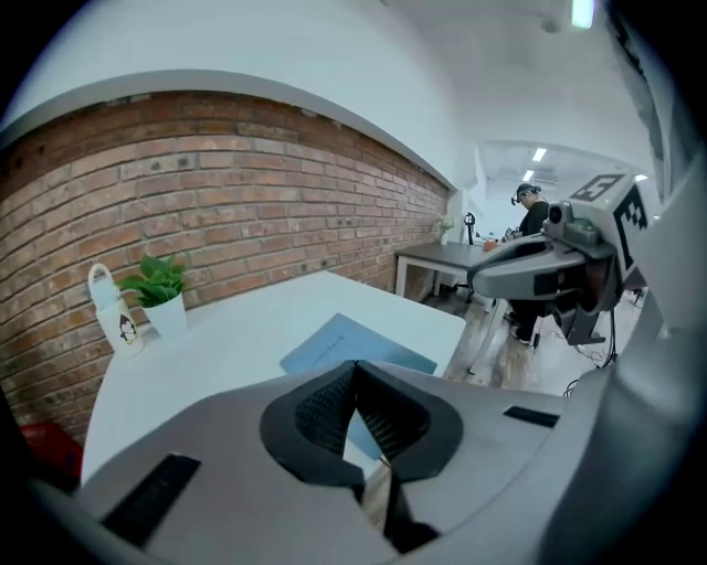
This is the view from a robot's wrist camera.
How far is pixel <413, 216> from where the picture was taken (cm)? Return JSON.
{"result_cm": 136.5}
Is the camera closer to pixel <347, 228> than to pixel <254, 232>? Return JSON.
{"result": false}
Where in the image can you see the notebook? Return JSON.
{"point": [333, 344]}
